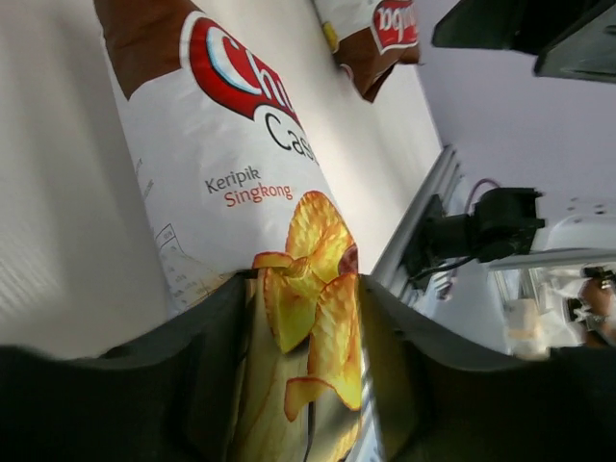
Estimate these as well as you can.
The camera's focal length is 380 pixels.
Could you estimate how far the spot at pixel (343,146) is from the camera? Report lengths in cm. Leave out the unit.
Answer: 41.7
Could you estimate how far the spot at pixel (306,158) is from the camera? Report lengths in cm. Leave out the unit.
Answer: 16.5
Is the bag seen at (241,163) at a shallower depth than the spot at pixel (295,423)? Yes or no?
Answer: No
